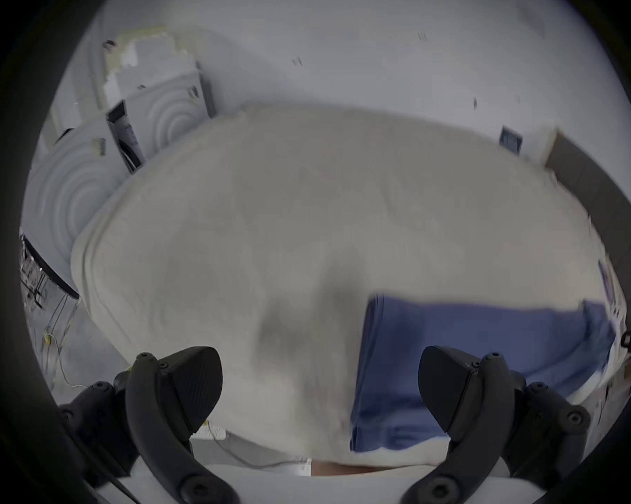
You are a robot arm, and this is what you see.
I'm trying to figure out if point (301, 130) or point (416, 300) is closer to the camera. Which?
Between point (301, 130) and point (416, 300), the one more in the foreground is point (416, 300).

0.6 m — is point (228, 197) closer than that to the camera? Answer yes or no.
yes

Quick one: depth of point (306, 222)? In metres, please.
The range from the camera to point (306, 222) is 0.282 m.

